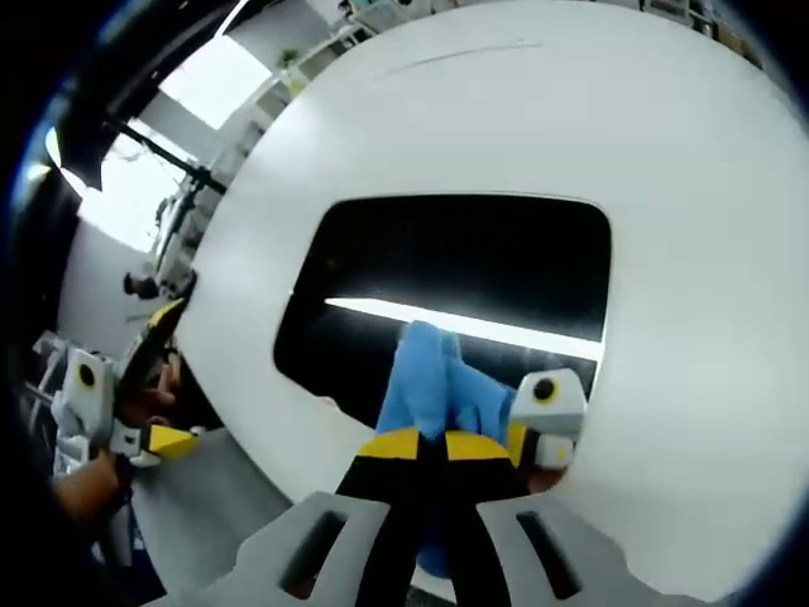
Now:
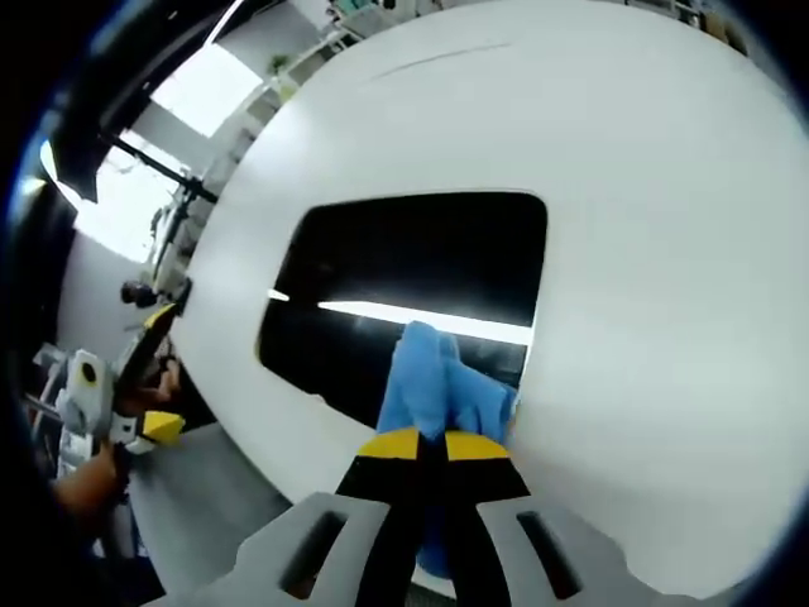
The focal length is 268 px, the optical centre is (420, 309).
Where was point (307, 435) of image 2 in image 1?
[322, 442]
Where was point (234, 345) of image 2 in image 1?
[241, 343]
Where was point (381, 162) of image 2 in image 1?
[403, 157]
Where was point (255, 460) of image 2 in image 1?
[263, 464]
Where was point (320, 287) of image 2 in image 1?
[338, 286]
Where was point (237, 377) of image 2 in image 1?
[243, 376]
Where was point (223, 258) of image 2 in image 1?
[230, 252]
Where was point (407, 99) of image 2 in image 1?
[428, 94]
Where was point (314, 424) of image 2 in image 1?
[329, 430]
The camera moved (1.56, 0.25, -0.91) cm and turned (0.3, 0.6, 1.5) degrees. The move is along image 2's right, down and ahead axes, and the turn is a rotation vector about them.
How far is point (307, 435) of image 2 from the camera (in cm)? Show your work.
Match in image 1: (322, 442)
Lens distortion: too large to triangulate
Depth by eye ~ 17.3 cm
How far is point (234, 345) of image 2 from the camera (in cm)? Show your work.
Match in image 1: (241, 343)
Lens distortion: too large to triangulate
Depth by eye ~ 25.7 cm
